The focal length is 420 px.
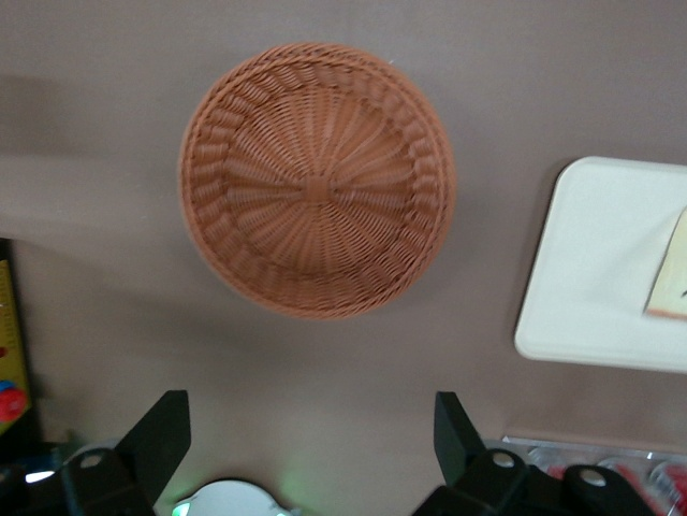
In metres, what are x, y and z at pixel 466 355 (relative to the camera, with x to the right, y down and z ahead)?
(0.165, 0.126, 0.571)

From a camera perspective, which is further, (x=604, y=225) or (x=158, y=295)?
(x=158, y=295)

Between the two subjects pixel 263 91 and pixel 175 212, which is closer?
pixel 263 91

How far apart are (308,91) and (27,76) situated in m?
0.31

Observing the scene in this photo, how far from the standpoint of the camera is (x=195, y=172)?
17.41 inches

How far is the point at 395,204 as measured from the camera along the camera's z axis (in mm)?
484

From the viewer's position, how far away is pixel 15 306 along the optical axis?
54.4cm

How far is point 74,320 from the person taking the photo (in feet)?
1.84

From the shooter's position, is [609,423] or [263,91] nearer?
[263,91]

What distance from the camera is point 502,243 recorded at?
1.684ft

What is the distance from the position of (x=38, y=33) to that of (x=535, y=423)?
788 millimetres

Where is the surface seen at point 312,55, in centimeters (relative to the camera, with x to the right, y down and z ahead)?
(-3.2, -19.6, 39.0)

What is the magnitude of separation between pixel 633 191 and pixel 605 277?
0.361 ft

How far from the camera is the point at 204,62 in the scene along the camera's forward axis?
17.55 inches

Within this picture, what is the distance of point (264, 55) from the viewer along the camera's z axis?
0.39 m

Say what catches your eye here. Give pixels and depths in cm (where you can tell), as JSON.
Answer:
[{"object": "basket", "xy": [318, 177], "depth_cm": 47.5}, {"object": "tray", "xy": [600, 270], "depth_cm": 52.2}, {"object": "sandwich", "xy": [671, 286]}]

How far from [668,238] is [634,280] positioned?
0.202 feet

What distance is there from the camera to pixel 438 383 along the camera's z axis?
23.18 inches
